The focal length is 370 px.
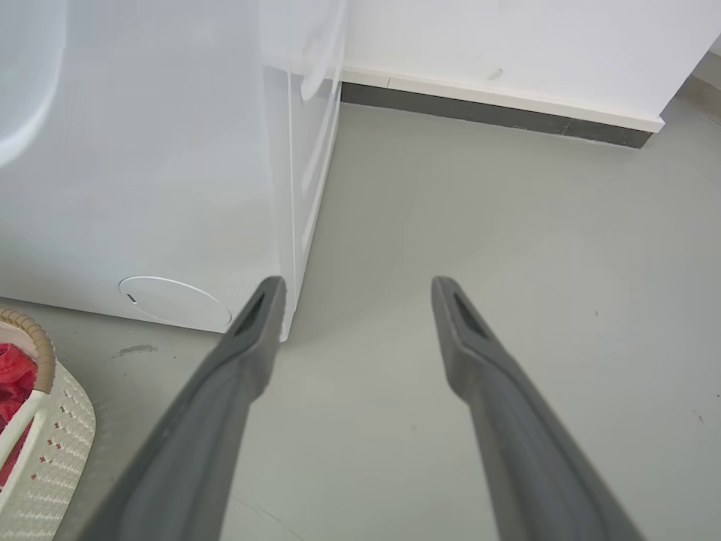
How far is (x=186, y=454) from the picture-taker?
0.206ft

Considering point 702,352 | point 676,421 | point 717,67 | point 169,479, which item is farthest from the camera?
point 717,67

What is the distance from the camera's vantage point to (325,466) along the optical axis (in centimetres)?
39.3

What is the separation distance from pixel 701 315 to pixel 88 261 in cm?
82.2

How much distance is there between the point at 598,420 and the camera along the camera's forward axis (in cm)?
45.6

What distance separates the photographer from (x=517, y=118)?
799 millimetres

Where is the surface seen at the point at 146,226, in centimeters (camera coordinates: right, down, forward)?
(-16.5, -3.4, 28.0)

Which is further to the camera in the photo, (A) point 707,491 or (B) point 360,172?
(B) point 360,172

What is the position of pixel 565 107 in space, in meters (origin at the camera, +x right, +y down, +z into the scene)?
(0.422, -0.335, 0.758)

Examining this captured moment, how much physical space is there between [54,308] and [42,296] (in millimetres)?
51

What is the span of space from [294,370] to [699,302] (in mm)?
643

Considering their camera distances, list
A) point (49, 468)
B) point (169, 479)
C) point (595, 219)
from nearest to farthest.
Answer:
point (169, 479), point (49, 468), point (595, 219)

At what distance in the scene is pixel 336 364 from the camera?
1.517 feet

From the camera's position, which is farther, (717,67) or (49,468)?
(717,67)

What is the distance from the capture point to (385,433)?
0.421 metres

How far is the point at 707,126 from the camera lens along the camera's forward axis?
37.01 inches

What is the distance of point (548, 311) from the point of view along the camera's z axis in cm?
54.5

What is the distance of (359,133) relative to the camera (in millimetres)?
759

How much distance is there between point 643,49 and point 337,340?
0.771 metres

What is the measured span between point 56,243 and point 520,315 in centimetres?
54.9

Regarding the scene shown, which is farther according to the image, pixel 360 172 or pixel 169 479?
pixel 360 172

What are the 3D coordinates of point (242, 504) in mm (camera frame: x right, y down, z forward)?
(-118, 233, 364)

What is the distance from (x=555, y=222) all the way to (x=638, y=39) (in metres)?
0.372
